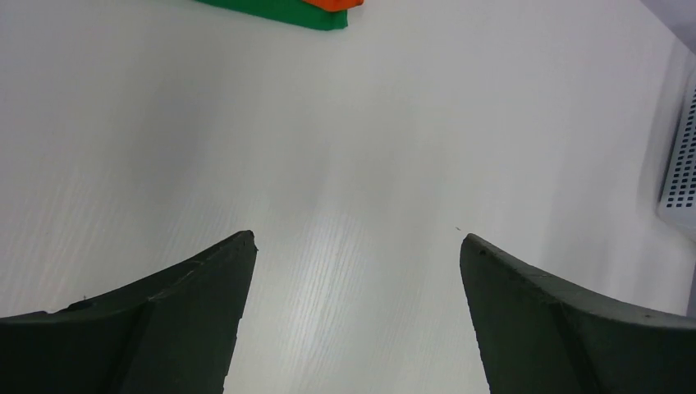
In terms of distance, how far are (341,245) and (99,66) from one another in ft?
0.800

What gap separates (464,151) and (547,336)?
0.349 meters

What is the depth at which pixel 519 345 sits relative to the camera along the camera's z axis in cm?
9.4

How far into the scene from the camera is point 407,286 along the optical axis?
0.380 metres

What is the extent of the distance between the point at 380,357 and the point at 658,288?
54.4 centimetres

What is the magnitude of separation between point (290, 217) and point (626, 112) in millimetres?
550

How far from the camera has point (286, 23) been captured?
0.318 m

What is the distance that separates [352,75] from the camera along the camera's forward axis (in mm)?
347

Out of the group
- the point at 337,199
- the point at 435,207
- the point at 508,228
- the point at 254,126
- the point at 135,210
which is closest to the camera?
the point at 135,210

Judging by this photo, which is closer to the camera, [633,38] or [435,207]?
[435,207]

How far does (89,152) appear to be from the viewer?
0.850 ft

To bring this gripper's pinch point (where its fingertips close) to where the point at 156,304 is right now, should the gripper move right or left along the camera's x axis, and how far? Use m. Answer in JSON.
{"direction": "left", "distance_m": 0.044}

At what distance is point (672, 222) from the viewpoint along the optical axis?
59.0cm

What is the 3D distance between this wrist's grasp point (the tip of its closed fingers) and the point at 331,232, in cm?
19.5

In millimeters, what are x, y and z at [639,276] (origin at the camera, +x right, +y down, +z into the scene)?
(467, 129, 573)

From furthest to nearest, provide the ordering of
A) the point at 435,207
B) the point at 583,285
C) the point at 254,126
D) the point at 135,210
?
the point at 583,285, the point at 435,207, the point at 254,126, the point at 135,210

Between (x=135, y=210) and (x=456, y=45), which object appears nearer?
(x=135, y=210)

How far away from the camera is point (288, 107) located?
0.321 meters

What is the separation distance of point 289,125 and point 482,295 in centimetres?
24.5

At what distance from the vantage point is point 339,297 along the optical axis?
0.347 metres

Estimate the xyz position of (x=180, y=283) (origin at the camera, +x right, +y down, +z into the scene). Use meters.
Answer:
(-0.045, 0.022, 0.091)

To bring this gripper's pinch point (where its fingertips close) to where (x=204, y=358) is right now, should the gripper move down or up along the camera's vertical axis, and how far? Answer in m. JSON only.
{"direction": "down", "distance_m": 0.028}

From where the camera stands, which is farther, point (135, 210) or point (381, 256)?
point (381, 256)

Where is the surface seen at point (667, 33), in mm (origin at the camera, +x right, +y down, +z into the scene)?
(525, -274, 587)

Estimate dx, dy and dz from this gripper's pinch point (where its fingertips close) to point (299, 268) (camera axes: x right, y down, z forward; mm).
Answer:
(-51, 47, 181)

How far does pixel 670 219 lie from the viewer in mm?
582

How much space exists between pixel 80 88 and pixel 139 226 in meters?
0.109
